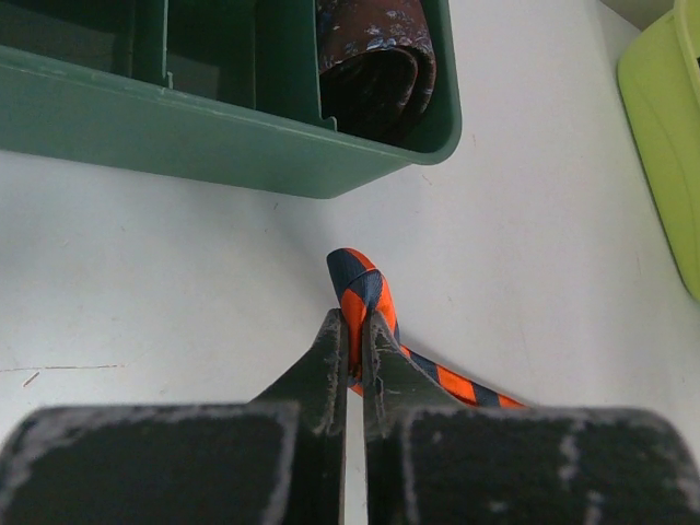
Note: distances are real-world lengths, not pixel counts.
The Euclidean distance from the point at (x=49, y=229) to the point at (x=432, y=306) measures 0.205 metres.
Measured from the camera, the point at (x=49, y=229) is 0.190 metres away.
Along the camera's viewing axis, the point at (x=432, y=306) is 0.294 metres out.
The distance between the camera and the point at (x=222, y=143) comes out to 0.174 metres.
